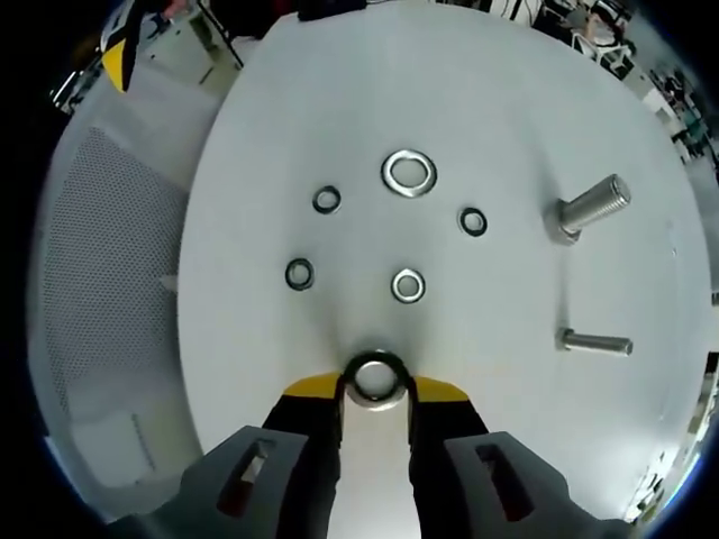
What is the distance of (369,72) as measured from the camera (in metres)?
0.157

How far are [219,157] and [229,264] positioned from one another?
9.9cm

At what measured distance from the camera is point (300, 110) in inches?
6.07

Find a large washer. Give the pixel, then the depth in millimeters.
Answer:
[378, 377], 121 millimeters

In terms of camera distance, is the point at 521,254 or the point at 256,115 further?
the point at 256,115

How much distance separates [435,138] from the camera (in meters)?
0.141

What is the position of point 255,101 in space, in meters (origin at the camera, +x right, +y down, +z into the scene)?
(-0.106, -0.163, 0.163)

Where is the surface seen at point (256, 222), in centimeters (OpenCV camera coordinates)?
(-7.2, -3.4, 14.1)

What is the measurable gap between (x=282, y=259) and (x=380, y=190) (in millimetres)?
72

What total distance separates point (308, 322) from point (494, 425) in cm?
13.2

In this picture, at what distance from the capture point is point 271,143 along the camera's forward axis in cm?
15.1

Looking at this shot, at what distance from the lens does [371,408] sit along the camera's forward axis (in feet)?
0.387

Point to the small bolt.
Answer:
[595, 343]

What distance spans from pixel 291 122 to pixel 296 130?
0.012 meters

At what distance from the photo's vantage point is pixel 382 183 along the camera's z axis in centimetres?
13.8

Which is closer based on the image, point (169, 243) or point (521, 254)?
point (521, 254)

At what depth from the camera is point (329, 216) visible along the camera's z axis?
0.451 feet

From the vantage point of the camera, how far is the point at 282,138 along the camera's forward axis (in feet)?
0.494

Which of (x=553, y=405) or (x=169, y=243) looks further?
(x=169, y=243)
